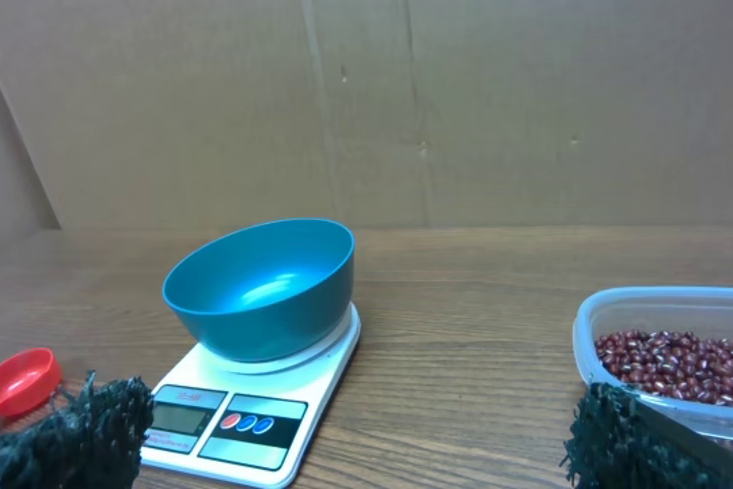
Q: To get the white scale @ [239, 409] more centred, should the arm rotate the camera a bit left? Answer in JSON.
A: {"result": "yes"}
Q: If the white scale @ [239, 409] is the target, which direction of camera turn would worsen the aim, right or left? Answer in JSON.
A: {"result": "right"}
